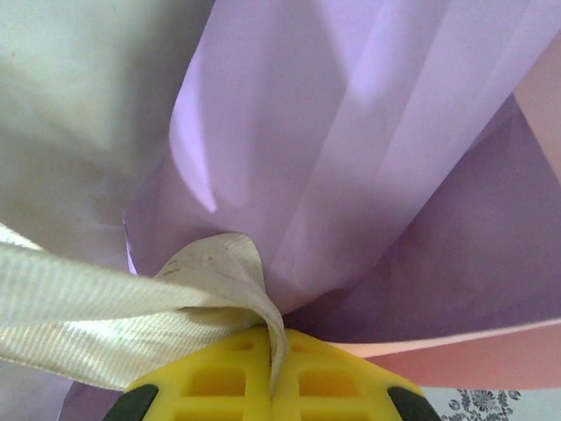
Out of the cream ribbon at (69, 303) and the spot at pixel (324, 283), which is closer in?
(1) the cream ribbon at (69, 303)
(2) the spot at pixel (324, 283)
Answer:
1
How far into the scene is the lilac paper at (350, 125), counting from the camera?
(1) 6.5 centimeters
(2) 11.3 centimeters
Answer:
1
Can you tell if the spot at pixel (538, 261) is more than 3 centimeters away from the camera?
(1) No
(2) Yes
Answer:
2
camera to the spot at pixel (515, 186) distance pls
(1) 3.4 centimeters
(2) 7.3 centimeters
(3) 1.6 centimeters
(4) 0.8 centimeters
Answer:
2
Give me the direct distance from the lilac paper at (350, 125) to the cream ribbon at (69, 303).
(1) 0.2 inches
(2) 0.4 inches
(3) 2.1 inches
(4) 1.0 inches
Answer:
3
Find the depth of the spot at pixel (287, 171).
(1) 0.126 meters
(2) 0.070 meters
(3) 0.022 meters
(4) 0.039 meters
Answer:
2
